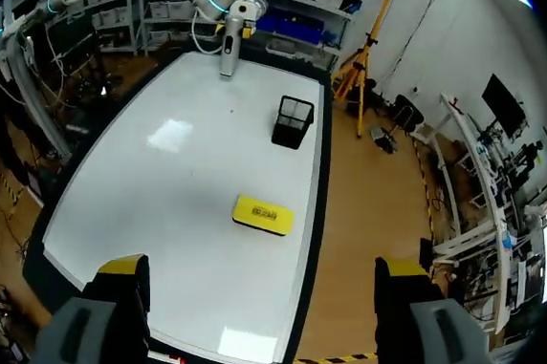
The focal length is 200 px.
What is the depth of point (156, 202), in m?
0.37
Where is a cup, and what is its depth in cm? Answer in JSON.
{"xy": [293, 120], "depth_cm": 42.2}
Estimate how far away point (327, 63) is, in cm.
201.2
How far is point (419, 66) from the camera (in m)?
1.72
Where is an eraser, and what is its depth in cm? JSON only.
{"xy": [262, 215], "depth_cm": 36.6}
